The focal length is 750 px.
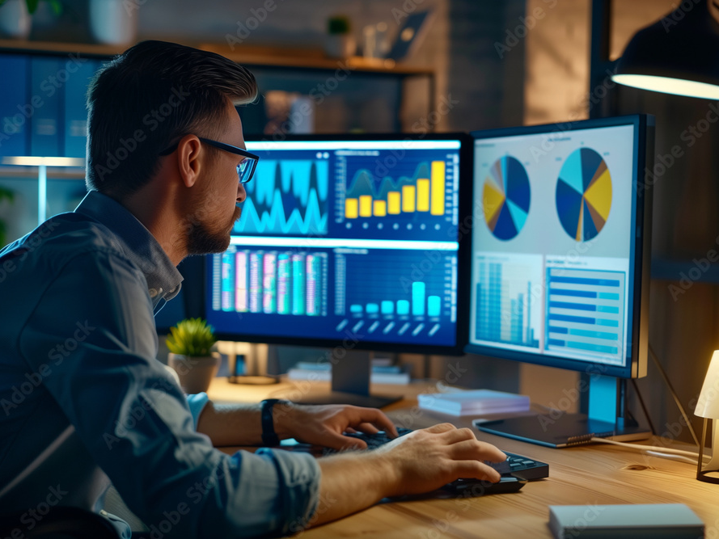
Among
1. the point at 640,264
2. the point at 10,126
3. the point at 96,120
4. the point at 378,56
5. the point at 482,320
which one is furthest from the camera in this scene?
the point at 378,56

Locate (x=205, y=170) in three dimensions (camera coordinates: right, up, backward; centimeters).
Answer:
(-21, 13, -102)

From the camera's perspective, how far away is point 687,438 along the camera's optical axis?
151 centimetres

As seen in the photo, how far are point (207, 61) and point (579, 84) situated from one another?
88.6 inches

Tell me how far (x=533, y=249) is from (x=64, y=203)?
199 centimetres

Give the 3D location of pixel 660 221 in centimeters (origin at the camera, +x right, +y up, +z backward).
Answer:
(63, 10, -158)

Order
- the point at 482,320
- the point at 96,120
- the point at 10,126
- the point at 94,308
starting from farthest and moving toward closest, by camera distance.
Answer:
the point at 10,126, the point at 482,320, the point at 96,120, the point at 94,308

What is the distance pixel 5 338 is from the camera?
2.71 feet

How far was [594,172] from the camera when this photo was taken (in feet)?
4.18

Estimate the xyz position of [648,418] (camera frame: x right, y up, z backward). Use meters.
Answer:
(0.52, -0.27, -1.34)

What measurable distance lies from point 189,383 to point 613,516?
96 cm

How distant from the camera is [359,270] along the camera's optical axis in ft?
5.01

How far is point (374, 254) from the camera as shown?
5.00ft

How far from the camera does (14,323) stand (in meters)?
0.81

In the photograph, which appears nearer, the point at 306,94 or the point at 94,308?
the point at 94,308

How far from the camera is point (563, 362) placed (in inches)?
51.6

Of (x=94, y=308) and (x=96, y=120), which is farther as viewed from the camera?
(x=96, y=120)

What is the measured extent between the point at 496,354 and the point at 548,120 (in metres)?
1.68

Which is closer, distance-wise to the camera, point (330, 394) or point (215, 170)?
point (215, 170)

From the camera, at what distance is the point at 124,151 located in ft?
3.18

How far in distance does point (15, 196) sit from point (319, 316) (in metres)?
1.72

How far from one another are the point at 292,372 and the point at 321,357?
98 centimetres

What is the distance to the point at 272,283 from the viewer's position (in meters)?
1.59
